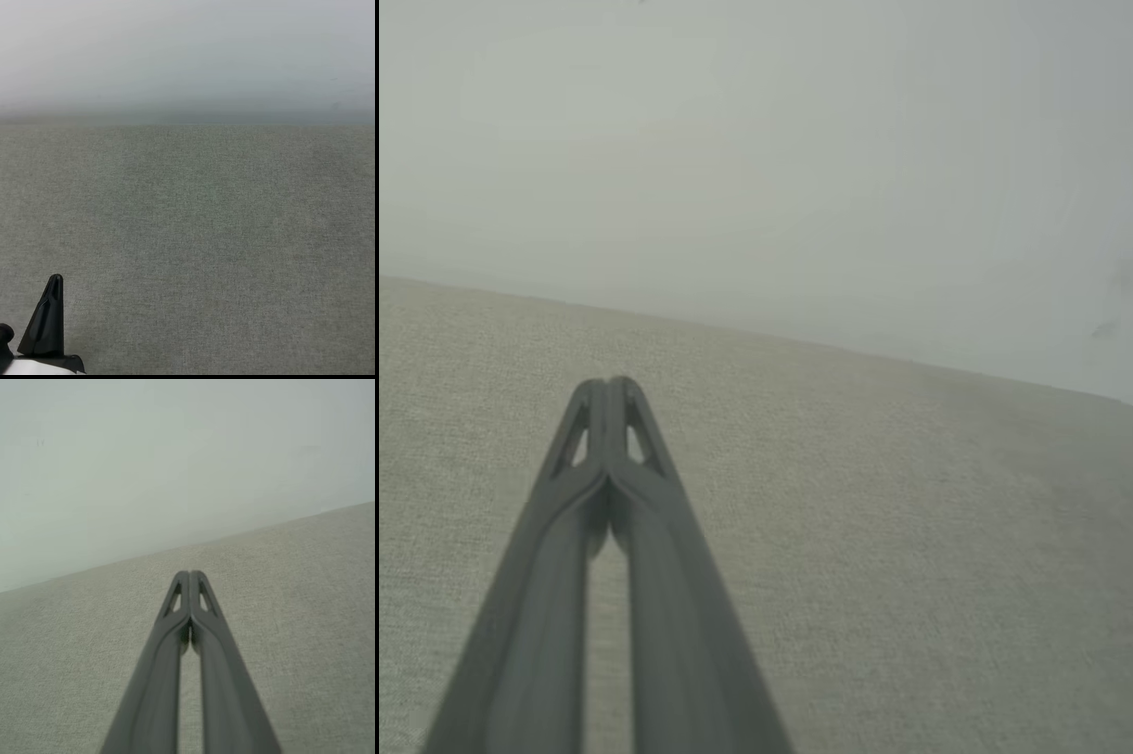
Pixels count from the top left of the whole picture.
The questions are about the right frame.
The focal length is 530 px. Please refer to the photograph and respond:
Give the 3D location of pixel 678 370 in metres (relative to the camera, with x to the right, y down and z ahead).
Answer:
(-0.055, -0.005, 0.384)

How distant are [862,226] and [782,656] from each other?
54.8cm

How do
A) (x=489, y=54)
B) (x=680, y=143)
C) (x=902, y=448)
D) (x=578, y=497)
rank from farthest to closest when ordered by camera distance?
(x=680, y=143)
(x=489, y=54)
(x=902, y=448)
(x=578, y=497)

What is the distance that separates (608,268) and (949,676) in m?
0.513

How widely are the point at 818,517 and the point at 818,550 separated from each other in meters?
0.023

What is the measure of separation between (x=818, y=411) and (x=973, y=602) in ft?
0.492

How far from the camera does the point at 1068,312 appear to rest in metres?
0.836

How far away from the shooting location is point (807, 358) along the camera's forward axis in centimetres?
48.2

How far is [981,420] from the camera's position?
47.7 cm

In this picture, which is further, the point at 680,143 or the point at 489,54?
the point at 680,143

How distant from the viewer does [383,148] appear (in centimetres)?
47.4

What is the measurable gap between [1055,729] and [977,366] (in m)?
0.648

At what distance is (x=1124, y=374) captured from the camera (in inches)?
36.91

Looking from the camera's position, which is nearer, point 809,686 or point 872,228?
point 809,686

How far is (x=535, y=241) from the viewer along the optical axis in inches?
22.54

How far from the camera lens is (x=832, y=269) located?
0.697m

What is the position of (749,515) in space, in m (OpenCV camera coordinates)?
(-0.004, 0.071, 0.284)

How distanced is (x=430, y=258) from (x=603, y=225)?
0.674 ft

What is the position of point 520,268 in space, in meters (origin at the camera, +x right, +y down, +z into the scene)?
(-0.274, -0.129, 0.585)

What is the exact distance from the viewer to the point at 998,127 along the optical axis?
65.2cm

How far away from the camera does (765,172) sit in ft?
1.982

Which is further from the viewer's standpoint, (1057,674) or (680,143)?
(680,143)

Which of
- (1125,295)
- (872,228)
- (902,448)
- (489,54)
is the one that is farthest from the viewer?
(1125,295)
